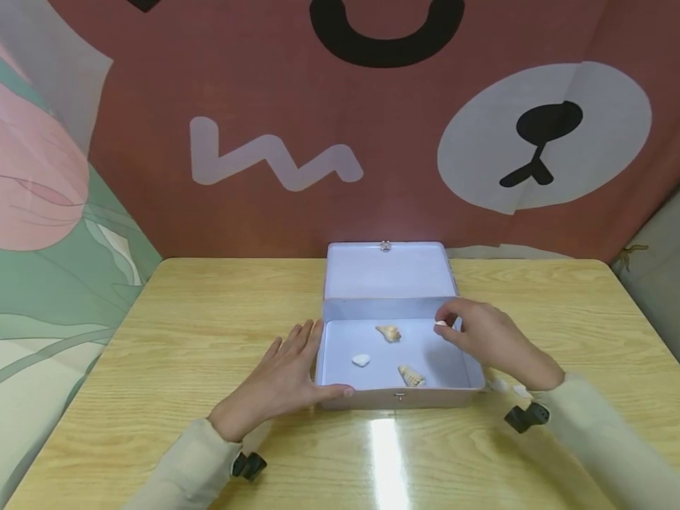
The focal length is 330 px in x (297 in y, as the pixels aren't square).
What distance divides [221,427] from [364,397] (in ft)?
0.590

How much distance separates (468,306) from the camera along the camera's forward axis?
0.437 meters

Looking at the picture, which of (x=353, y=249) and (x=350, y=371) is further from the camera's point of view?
(x=353, y=249)

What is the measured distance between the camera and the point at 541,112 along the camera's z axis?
477 millimetres

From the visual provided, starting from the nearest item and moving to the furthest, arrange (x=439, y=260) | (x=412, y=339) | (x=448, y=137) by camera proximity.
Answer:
1. (x=448, y=137)
2. (x=412, y=339)
3. (x=439, y=260)

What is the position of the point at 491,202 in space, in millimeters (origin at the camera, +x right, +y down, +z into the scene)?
(285, -109, 606)

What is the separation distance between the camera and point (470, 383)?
0.523m

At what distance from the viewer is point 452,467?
0.441m

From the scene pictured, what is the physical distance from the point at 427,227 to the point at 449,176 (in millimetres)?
140

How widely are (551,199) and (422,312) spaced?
338mm

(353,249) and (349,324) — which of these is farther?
(353,249)

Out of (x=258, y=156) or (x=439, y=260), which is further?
(x=439, y=260)

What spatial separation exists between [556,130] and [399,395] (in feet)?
1.675

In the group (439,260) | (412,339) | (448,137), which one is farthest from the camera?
(439,260)

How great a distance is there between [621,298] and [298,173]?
69.0cm

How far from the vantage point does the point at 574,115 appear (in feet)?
1.581

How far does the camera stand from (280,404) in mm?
413

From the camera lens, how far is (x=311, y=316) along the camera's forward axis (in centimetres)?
65.2

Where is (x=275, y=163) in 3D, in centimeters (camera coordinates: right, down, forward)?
(-10.6, -17.0, 56.9)

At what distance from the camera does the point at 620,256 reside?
0.682m

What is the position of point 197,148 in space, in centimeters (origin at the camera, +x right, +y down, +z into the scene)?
(-22.6, -19.0, 56.1)

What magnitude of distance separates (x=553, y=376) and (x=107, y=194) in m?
0.744

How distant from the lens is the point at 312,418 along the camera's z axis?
0.513 m
